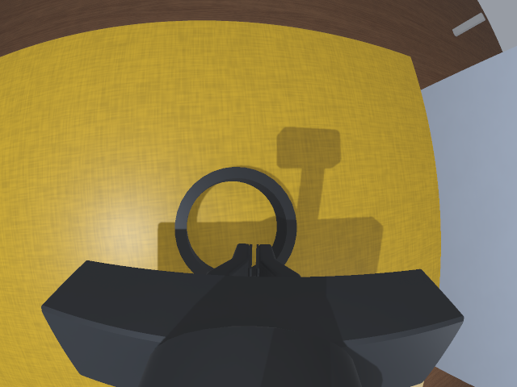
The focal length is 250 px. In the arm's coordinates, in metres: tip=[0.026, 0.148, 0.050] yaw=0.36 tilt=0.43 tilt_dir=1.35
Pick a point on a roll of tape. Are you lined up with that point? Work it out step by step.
Roll of tape: at (258, 183)
Spot straight below the gripper: (239, 243)
Offset right in the image ≈ 0.009 m
Offset up in the image ≈ 0.048 m
Image right, in the arm's axes = (cos(yaw), sin(yaw)) = (cos(0.36), sin(0.36)) = (0.936, 0.352)
Image up, in the arm's axes = (-sin(yaw), cos(yaw)) = (-0.352, 0.936)
Move = offset right · image right + offset up · image up = 0.009 · (0.936, 0.352) + 0.048 · (-0.352, 0.936) = (-0.008, 0.048) m
Goal = tip + move = (0.026, 0.148) + (-0.008, 0.048) = (0.018, 0.196) m
Length of the move = √((-0.008)² + 0.048²) = 0.049 m
Lined up (within 0.02 m)? 0.049 ≥ 0.02, so no
